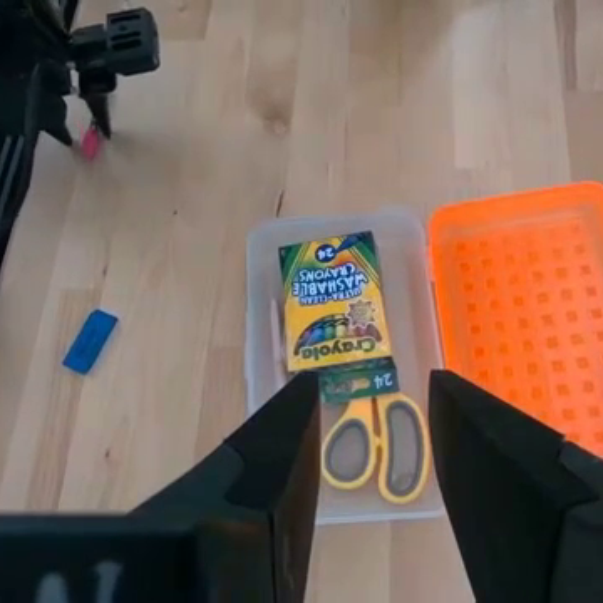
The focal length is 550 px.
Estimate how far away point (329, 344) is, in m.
0.368
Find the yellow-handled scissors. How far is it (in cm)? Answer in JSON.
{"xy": [376, 439], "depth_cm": 37.2}
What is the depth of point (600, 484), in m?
0.062
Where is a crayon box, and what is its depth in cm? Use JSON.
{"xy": [334, 302], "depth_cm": 37.8}
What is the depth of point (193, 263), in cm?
44.0
